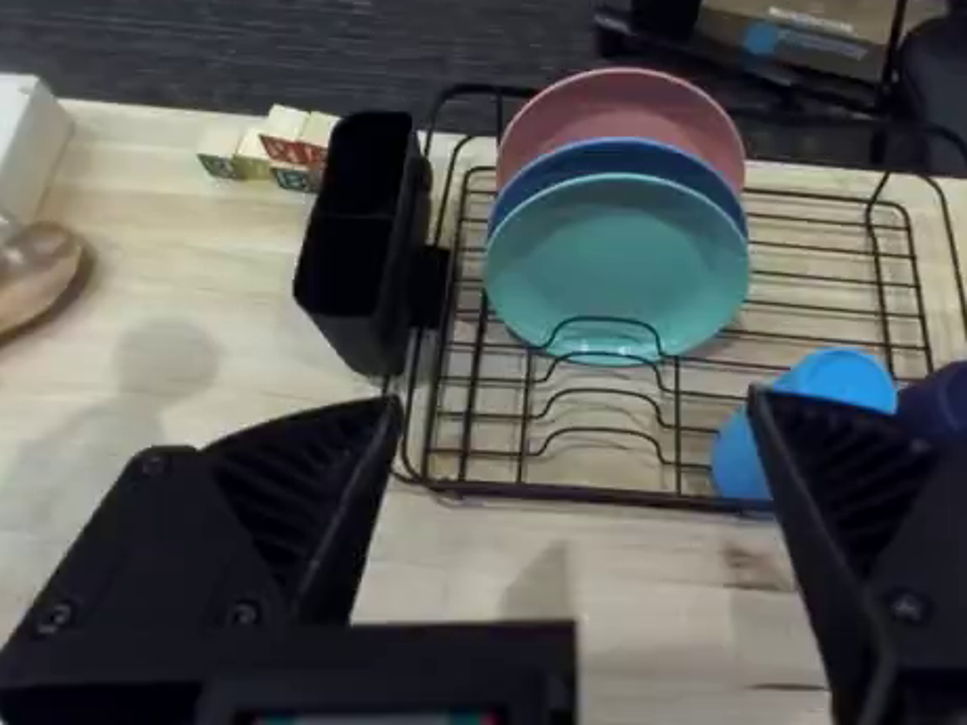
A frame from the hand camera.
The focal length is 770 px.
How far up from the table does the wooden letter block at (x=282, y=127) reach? roughly 60 mm
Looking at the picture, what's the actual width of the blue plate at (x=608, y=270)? roughly 172 mm
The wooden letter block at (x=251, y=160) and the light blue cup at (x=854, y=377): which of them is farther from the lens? the wooden letter block
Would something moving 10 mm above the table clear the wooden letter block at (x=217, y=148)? nope
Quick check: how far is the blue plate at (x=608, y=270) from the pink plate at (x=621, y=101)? roughly 111 mm
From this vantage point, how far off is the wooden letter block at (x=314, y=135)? roughly 583 mm
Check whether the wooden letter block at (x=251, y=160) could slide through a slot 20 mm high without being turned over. nope
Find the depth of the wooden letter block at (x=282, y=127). roughly 584 mm
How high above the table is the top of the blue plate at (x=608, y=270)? roughly 144 mm
